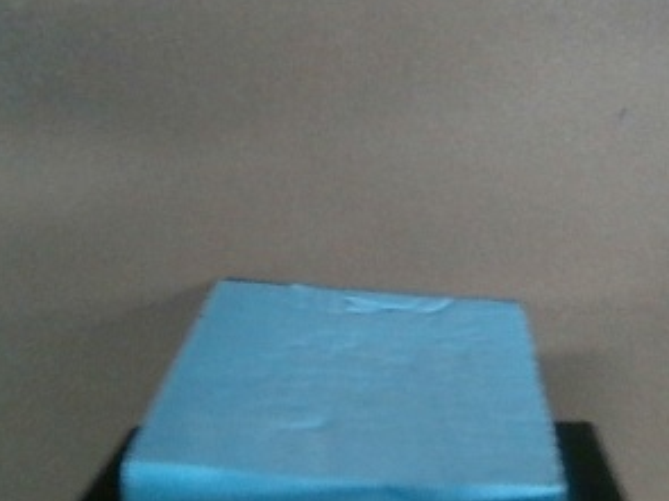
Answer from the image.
How much extra depth does the point at <284, 141> have over the blue block at <343, 470> (centimeters)? Answer in JSON. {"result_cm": 4}
Depth to the point at <357, 406>, please. Answer in centimeters. Answer in JSON. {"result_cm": 14}
Which would the camera see as farther away: the point at <479, 468> or the point at <252, 94>? Answer in JSON. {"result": "point at <252, 94>"}
How long would a straight line from the point at <284, 141> to the blue block at <343, 470> be (centimeters)? Answer in JSON. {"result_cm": 7}
9.6cm: is the point at <223, 327> farther than that from the camera? Answer in JSON. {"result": true}
What's the distance from my viewpoint to the point at <404, 73> (centimeters)? Answer in JSON. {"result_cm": 16}
